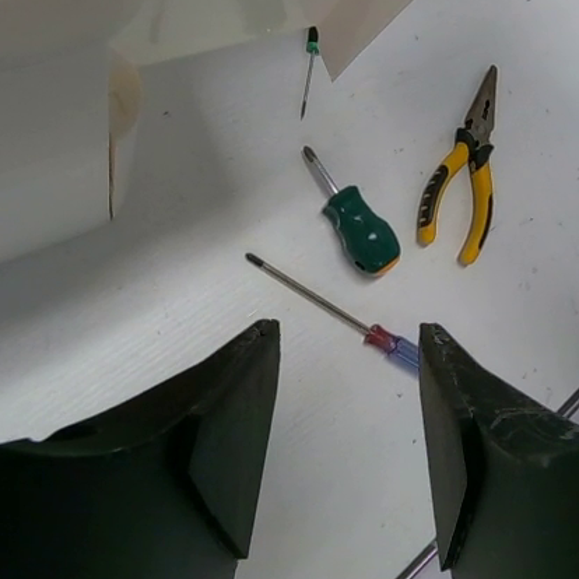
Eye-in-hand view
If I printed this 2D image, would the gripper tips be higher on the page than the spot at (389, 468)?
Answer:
Yes.
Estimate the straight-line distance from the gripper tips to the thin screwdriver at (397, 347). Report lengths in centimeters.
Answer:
23.5
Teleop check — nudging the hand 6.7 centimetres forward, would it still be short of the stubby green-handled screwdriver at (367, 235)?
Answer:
Yes.
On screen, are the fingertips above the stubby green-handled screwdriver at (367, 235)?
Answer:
No.
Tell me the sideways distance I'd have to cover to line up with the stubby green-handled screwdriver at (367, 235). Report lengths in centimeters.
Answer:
right 0.4
